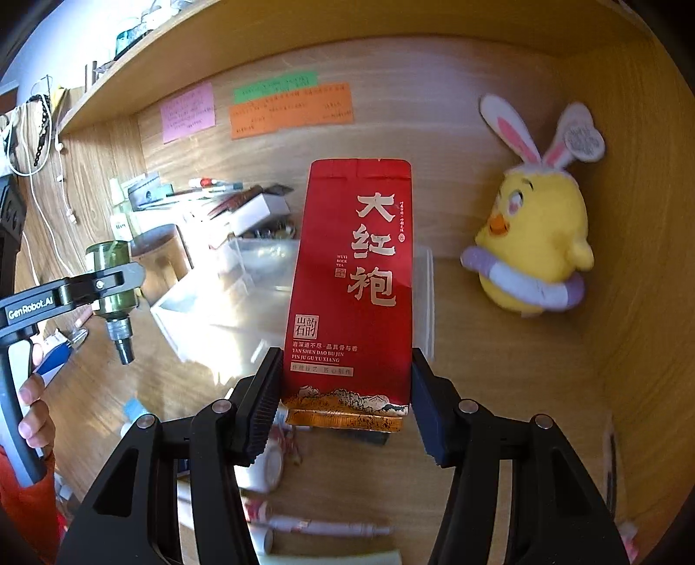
### Suppose the yellow plush chick moved straight down the image without any sideways drift. Would it end up in the left half of the frame?
no

### If the frame stays fixed, which way must the picture move to put the yellow plush chick in the centre, left or right?
left

### Moving from the red tea packet seen at (356, 260) to the bottle seen at (114, 256), does the horizontal pixel coordinate increase?
no

### Suppose something hits the bottle seen at (114, 256) on the side opposite the red tea packet seen at (356, 260). Does the bottle seen at (114, 256) move left or right in the image?
right

### Suppose you skip the red tea packet seen at (356, 260) except when it is farther from the camera than the yellow plush chick. Do you skip the red tea packet seen at (356, 260)?
yes

